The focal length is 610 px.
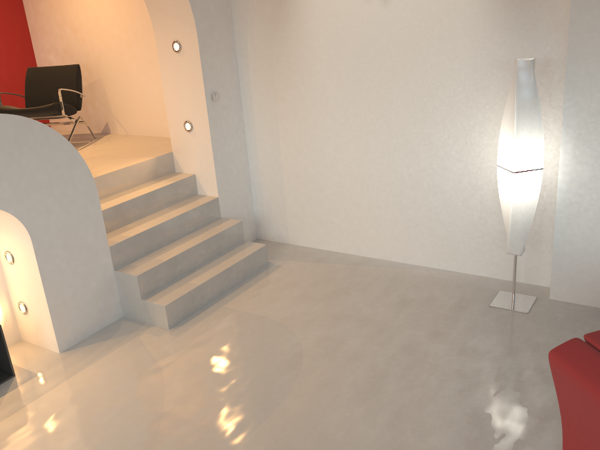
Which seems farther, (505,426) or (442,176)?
(442,176)

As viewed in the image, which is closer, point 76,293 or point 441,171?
point 76,293

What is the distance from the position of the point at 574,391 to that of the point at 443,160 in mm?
2623

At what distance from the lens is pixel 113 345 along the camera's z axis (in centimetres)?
448

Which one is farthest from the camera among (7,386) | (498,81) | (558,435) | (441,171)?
(441,171)

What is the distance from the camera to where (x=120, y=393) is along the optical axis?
390cm

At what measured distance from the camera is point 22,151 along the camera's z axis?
4007mm

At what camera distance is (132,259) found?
491 cm

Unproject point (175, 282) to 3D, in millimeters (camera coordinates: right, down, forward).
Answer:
(-1004, 461, 4960)

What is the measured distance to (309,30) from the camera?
17.0 feet

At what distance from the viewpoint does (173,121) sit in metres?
5.70

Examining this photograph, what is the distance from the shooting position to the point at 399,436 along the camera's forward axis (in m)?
3.31

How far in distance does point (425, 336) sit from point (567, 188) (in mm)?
1437

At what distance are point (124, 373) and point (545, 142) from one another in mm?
3382

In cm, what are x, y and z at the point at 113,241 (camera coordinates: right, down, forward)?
(-145, 13, 479)

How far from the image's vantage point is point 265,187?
19.7 ft

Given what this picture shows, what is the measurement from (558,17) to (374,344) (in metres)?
2.54

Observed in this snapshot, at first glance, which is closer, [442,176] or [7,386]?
[7,386]

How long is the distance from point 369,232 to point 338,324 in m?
1.27

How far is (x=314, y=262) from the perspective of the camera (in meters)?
5.60

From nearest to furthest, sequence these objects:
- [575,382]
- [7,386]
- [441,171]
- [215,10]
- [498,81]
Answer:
[575,382] < [7,386] < [498,81] < [441,171] < [215,10]

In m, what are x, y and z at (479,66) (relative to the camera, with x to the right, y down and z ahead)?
(1.33, -1.17, 4.53)

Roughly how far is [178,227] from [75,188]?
1.11 meters
